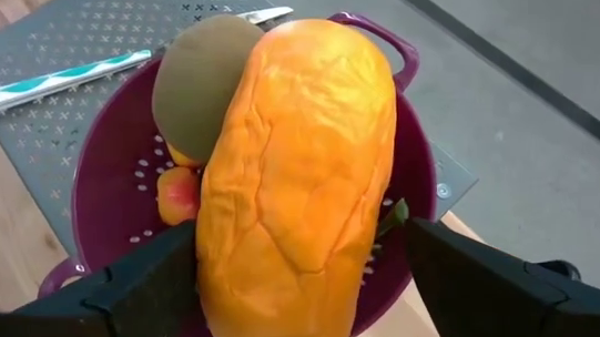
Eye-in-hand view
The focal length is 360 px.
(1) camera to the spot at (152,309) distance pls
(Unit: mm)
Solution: 71 mm
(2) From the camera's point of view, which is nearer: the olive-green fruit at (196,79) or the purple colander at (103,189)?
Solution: The olive-green fruit
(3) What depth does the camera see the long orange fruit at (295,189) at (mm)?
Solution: 86 mm
